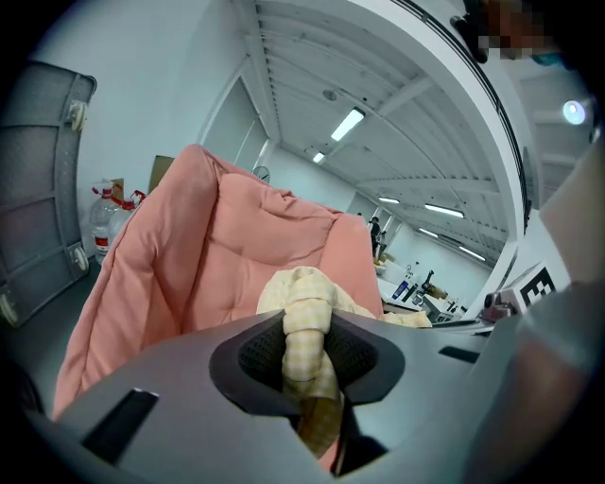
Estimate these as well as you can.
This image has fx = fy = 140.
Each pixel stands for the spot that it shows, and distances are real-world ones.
Say how far point [365, 290] is from point [368, 158]. 3.95 m
Say how far point [242, 113] is from point [327, 159]. 3.24 m
Say how far point [250, 125] is from point [418, 160]. 3.67 m
From the camera, how far is point [327, 159]? Around 4.59 m.
5 m — is point [250, 125] closer than that to the camera? yes
